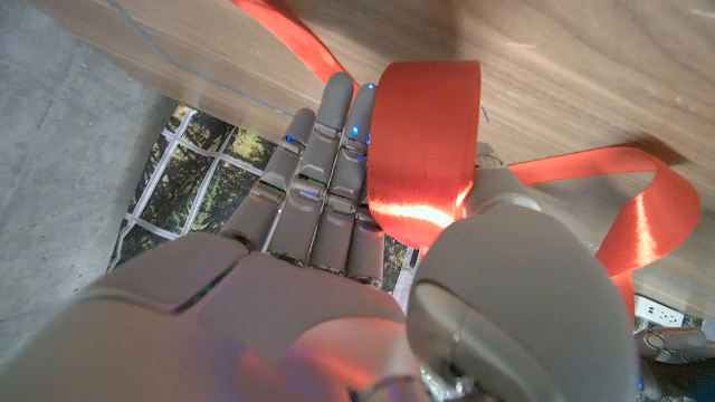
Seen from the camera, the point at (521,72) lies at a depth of 5.8in.
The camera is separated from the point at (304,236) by 4.0in.
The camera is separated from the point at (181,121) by 23.6in.
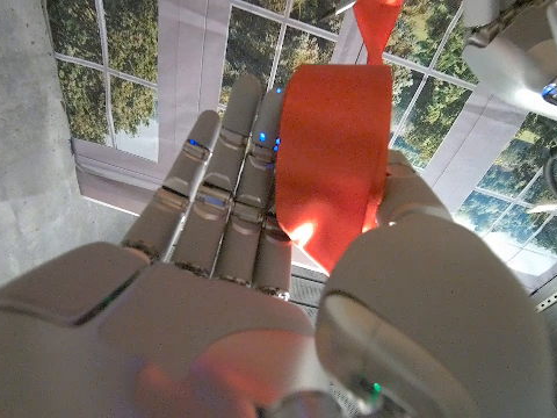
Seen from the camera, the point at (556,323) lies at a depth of 66.1in.
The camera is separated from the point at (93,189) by 32.3in.
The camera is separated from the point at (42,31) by 25.9in.
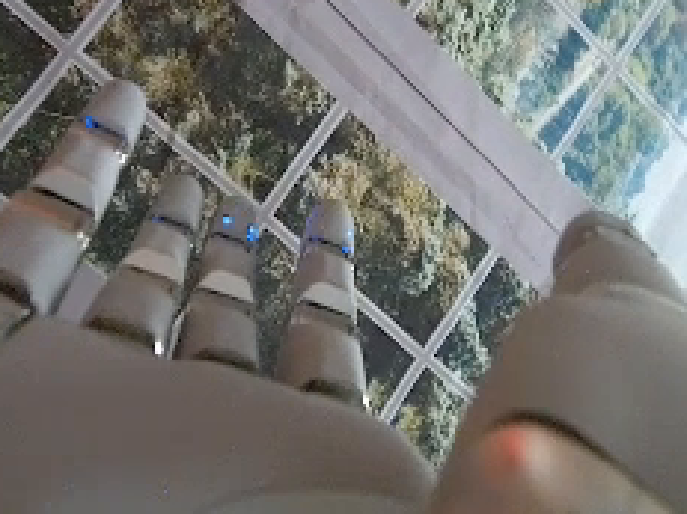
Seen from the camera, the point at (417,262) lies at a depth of 24.3in.
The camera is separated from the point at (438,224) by 24.3in.
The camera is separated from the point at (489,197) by 24.9in.
